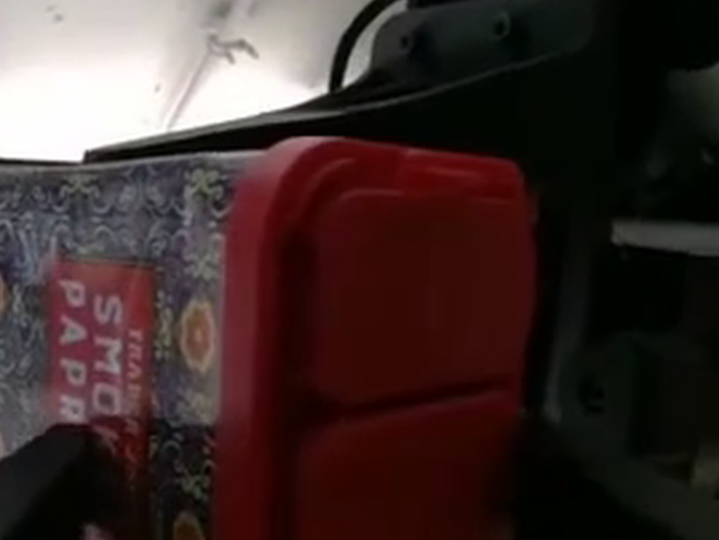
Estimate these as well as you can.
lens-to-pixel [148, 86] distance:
313.6 centimeters
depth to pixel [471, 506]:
9.7 centimeters
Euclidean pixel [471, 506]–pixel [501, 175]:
3.6 centimeters
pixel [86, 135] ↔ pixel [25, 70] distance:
48.2 centimeters
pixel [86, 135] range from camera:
307.1 centimeters
